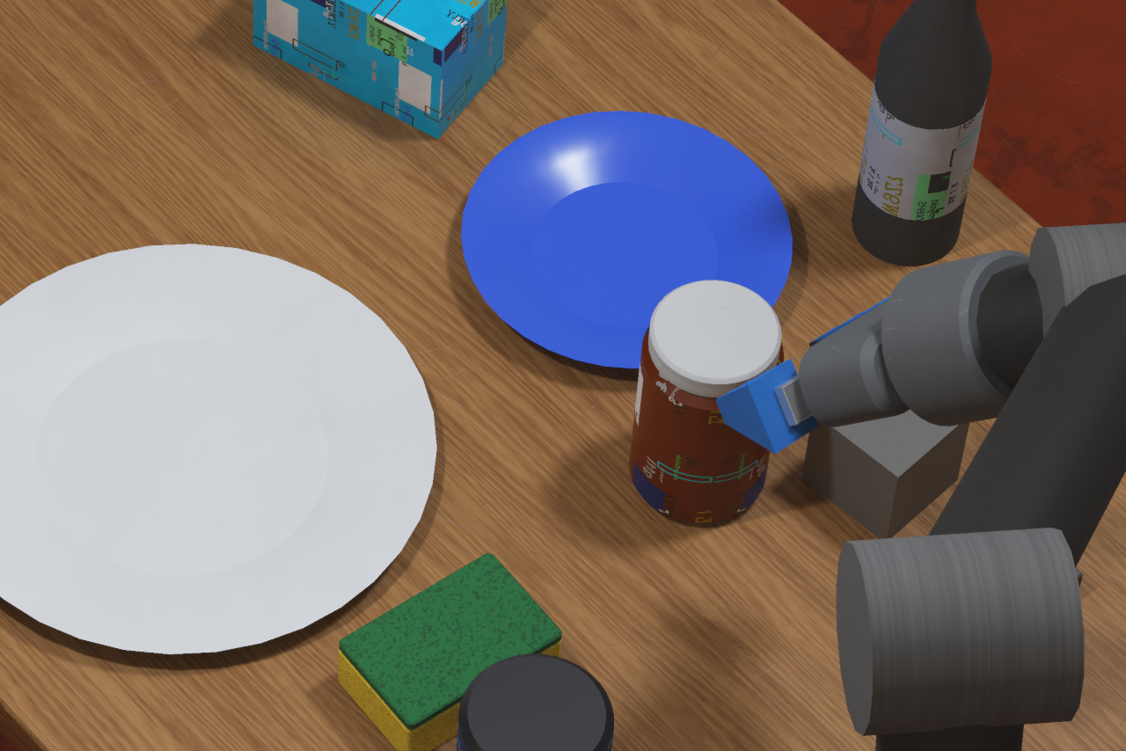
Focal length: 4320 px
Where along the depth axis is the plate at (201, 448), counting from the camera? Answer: Seen from the camera, the plate at (201, 448) lies at a depth of 2.26 m.
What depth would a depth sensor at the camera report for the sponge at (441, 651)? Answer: The depth at the sponge at (441, 651) is 2.16 m.
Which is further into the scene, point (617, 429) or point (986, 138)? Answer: Of the two, point (617, 429) and point (986, 138), the farther is point (986, 138).
